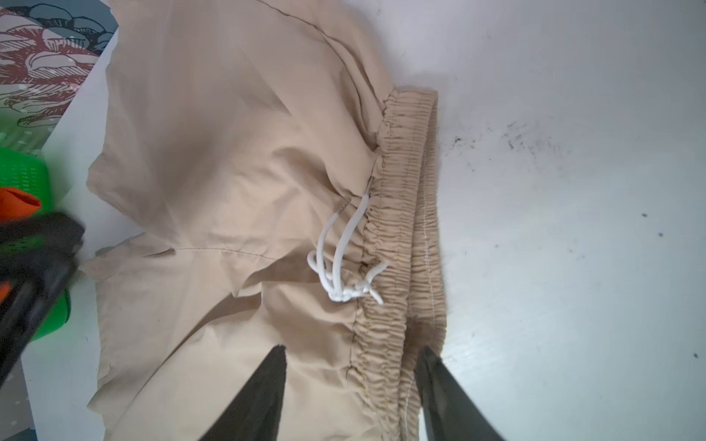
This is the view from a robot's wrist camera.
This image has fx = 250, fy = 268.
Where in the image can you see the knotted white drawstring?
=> (338, 266)
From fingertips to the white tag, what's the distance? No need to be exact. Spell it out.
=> not visible
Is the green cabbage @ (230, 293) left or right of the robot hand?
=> not in this picture
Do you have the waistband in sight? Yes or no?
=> yes
